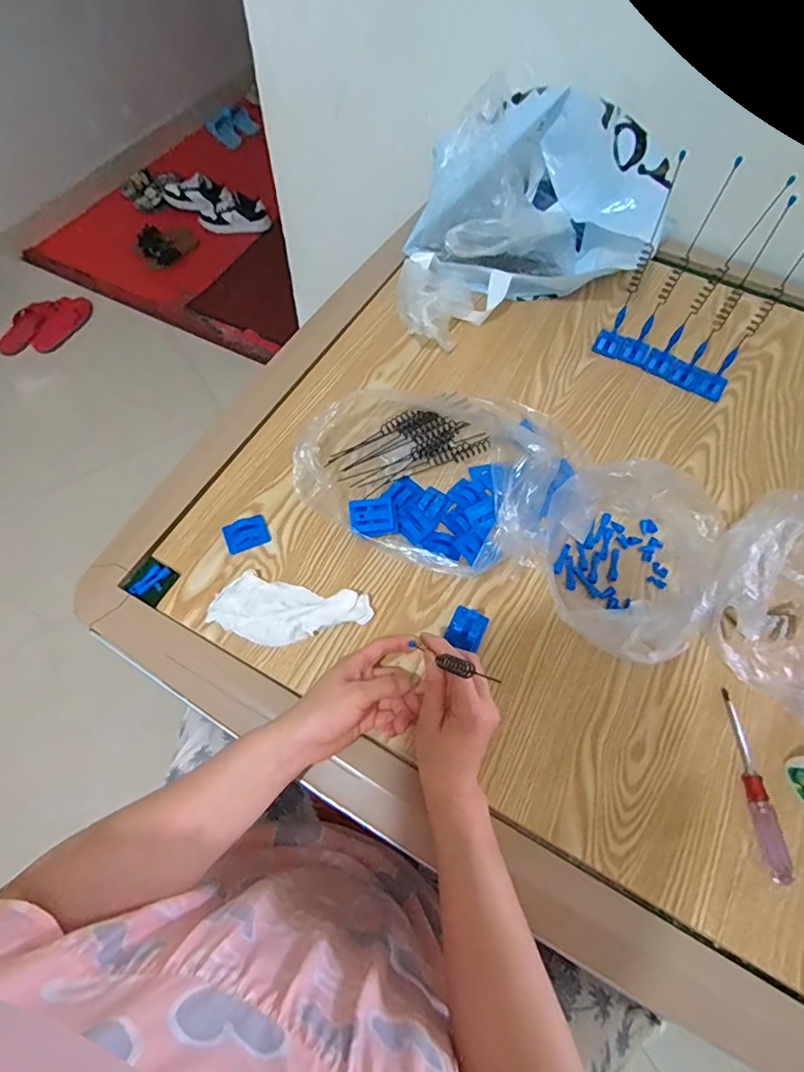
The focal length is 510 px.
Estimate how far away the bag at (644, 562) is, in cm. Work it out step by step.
Edges: (636, 459), (636, 663)
Physical size parallel to the image plane ~ 19.6 cm
Apparent size = 663 - 459 = 204 px
Distance from the camera = focal length * physical size / apparent size = 510 * 19.6 / 204 = 49.0 cm
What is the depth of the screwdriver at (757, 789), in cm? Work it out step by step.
Edges: (721, 688), (785, 885)
Physical size parallel to the image plane ~ 18.0 cm
Apparent size = sqrt((785 - 721)**2 + (885 - 688)**2) = 207 px
Distance from the camera = focal length * physical size / apparent size = 510 * 18.0 / 207 = 44.3 cm
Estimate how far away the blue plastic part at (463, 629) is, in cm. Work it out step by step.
Edges: (473, 609), (456, 649)
Physical size parallel to the image plane ~ 4.2 cm
Apparent size = sqrt((473 - 456)**2 + (649 - 609)**2) = 43 px
Distance from the camera = focal length * physical size / apparent size = 510 * 4.2 / 43 = 49.8 cm
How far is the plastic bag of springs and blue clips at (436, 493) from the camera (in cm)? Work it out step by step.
Edges: (293, 463), (580, 463)
Physical size parallel to the image plane ~ 32.0 cm
Apparent size = 580 - 293 = 287 px
Distance from the camera = focal length * physical size / apparent size = 510 * 32.0 / 287 = 56.9 cm
